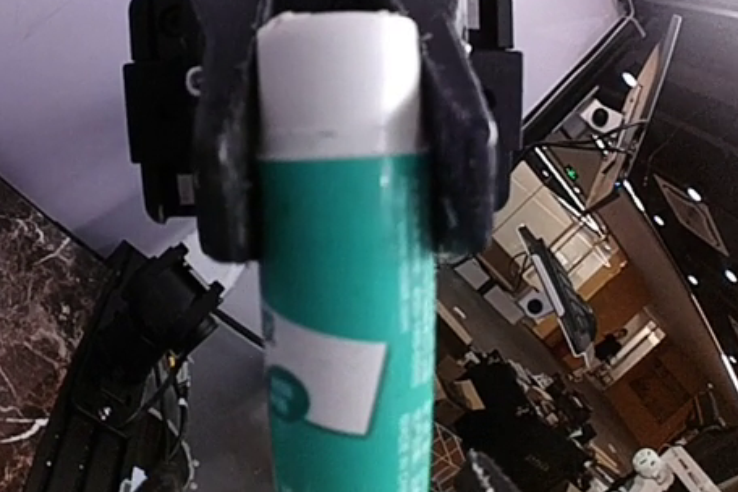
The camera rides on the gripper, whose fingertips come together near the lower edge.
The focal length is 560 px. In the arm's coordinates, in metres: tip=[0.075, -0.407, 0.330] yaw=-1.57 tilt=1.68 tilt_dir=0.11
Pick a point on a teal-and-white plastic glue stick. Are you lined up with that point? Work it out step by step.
Teal-and-white plastic glue stick: at (347, 271)
Where the gripper would land if lowered straight down: below the picture
Gap right in the picture ≈ -0.034 m
Gap up in the picture ≈ -0.016 m (measured in the arm's xy plane; from this camera angle, the point appears above the landing spot)
Picture right, in the arm's axes = (cos(yaw), sin(yaw)) = (cos(-1.57), sin(-1.57)) = (0.001, -1.000)
Picture up, in the arm's axes = (-sin(yaw), cos(yaw)) = (1.000, 0.001)
Move = gap right × picture right + gap up × picture up = -0.034 × (0.001, -1.000) + (-0.016) × (1.000, 0.001) = (-0.016, 0.034) m
Target = tip + move = (0.075, -0.407) + (-0.016, 0.034) = (0.059, -0.373) m
Distance to move = √((-0.016)² + 0.034²) = 0.038 m
Lined up (within 0.02 m)? 0.038 ≥ 0.02, so no
